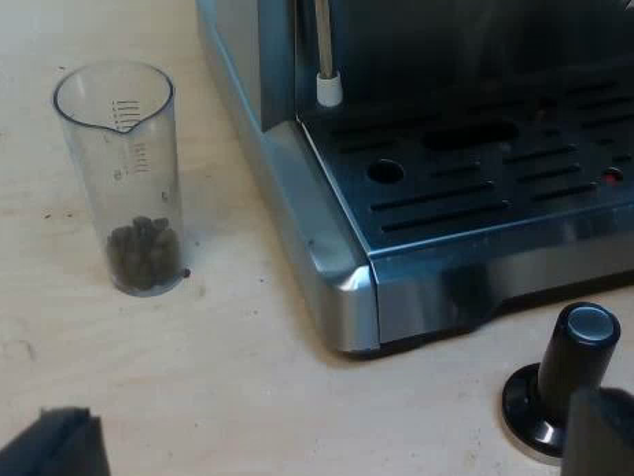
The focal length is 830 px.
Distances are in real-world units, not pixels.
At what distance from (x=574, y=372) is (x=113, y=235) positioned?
0.221 metres

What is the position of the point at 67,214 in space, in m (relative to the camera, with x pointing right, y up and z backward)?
(-0.142, 0.013, -0.476)

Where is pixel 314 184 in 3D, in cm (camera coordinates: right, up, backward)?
(-0.1, 2.7, -41.7)

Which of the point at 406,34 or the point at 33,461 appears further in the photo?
the point at 406,34

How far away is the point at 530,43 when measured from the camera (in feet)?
1.547

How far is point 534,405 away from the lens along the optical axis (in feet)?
1.205

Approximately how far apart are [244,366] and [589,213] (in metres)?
0.182

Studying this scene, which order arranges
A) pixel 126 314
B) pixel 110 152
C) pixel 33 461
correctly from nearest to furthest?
pixel 33 461 → pixel 110 152 → pixel 126 314

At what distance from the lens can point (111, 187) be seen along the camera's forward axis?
375 mm

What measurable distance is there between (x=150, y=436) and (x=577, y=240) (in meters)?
0.219

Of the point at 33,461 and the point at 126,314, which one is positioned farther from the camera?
the point at 126,314

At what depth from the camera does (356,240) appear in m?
0.386

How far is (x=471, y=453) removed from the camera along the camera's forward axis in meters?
0.368

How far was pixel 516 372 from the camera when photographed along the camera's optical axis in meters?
0.389

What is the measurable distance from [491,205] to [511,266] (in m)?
0.034

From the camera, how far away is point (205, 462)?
36.2cm

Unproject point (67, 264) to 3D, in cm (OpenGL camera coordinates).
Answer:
(-13.4, -1.4, -44.8)

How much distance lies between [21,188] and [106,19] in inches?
7.74

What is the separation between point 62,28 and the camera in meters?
0.624

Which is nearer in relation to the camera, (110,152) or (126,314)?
(110,152)

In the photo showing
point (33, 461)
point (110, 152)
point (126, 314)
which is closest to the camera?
point (33, 461)

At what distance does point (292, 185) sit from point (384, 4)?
102 mm

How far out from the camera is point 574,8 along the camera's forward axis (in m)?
0.465
